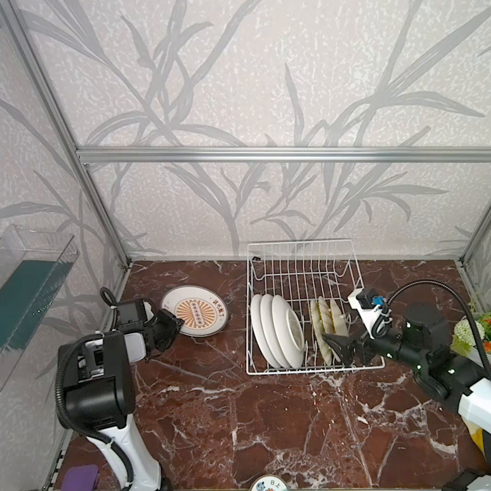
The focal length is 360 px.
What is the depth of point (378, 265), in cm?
122.6
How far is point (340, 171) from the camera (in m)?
1.036
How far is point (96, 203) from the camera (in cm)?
106.1
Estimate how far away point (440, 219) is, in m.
1.167
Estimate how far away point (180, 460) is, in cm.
82.9
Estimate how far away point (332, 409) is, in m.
0.904
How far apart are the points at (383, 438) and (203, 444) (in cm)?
43.0
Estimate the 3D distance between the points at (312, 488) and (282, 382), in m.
0.258
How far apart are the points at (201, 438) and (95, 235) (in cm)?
69.4
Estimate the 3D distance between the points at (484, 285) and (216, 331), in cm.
89.2
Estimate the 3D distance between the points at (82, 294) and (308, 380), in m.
0.689
